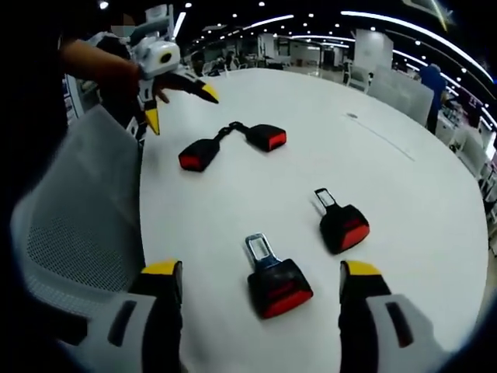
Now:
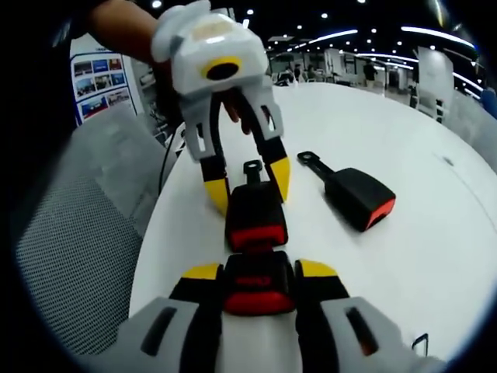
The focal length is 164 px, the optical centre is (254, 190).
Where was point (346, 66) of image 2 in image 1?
[279, 48]
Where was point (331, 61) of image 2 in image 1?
[264, 45]
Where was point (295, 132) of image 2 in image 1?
[226, 112]
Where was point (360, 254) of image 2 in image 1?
[269, 160]
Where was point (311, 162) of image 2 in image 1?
[237, 127]
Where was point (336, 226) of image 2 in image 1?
[254, 152]
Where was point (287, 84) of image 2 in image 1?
[219, 73]
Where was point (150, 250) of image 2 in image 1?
[147, 191]
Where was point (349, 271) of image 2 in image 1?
[264, 167]
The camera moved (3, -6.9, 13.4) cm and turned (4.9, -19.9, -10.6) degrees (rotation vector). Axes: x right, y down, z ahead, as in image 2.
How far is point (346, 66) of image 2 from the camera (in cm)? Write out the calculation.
In image 1: (279, 48)
Lens distortion: too large to triangulate
Depth by eye: about 371.8 cm
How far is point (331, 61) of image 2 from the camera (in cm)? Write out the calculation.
In image 1: (264, 45)
Lens distortion: too large to triangulate
Depth by eye: about 381.4 cm
